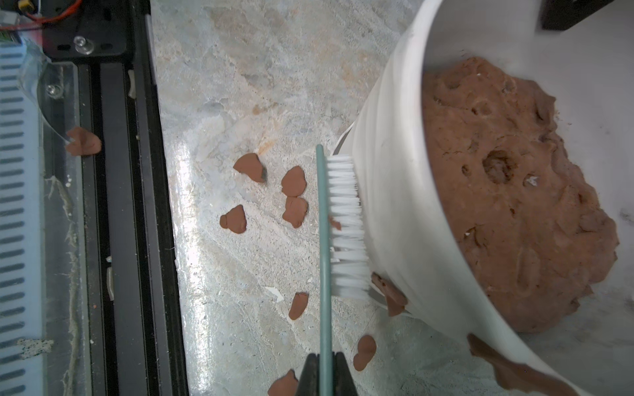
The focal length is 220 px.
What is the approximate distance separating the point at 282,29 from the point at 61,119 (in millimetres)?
220

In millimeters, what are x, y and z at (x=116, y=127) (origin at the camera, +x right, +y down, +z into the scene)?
(-190, -60, 206)

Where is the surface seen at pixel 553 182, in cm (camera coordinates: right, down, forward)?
(14.4, -0.8, 13.6)

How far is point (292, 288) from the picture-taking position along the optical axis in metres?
0.226

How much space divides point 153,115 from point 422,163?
25.2cm

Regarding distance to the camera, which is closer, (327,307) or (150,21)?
(327,307)

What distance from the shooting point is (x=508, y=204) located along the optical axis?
126mm

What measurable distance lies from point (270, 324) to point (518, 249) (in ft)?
0.688

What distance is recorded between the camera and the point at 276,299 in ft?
0.735

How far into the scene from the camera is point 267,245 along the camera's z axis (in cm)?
22.5

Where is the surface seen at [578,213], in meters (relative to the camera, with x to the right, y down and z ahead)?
(0.160, 0.010, 0.137)

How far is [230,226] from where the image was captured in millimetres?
218

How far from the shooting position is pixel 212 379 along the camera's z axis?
0.691 feet

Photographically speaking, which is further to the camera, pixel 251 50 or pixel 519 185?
pixel 251 50

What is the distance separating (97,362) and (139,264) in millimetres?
80

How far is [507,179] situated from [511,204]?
0.051 feet

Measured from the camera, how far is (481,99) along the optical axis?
0.137m

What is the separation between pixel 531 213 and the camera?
129mm

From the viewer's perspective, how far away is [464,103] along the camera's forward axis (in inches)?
5.18

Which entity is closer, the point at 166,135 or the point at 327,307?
the point at 327,307

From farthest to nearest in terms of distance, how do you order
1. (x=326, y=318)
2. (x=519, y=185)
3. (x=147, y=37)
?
(x=147, y=37)
(x=519, y=185)
(x=326, y=318)

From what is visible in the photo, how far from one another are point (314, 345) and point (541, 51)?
28.6cm

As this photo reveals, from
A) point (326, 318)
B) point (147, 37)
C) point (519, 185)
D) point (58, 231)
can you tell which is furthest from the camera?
point (147, 37)
